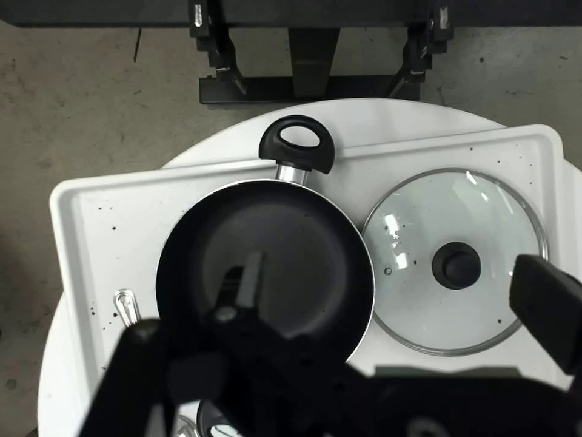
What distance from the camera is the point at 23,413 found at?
1404mm

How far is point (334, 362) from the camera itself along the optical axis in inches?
3.58

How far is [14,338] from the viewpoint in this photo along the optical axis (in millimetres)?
1385

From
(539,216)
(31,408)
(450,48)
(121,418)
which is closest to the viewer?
(121,418)

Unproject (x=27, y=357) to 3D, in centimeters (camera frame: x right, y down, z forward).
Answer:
(-80.5, 42.5, 138.7)

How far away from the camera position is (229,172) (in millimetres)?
595

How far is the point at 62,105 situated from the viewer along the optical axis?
131.4 centimetres

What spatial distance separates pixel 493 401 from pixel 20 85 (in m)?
1.54

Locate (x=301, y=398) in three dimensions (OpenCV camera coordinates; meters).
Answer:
(0.002, 0.034, 0.085)

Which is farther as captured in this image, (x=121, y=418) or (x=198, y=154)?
(x=198, y=154)

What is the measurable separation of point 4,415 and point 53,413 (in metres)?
1.00

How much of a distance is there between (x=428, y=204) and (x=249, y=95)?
70.5 cm

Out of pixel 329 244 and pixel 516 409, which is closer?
pixel 516 409

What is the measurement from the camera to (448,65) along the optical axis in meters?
1.24

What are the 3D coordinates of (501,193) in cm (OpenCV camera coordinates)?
(27.5, -3.2, 57.3)

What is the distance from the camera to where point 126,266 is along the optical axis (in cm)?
61.9

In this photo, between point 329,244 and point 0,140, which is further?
point 0,140

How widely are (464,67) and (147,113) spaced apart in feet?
2.99

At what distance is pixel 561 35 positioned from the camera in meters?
1.22

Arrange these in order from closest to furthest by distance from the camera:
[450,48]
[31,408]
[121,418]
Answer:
[121,418], [450,48], [31,408]

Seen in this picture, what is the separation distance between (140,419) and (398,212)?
0.54m

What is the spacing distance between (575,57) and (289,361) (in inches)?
57.38

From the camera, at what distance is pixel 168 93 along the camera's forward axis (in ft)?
4.24
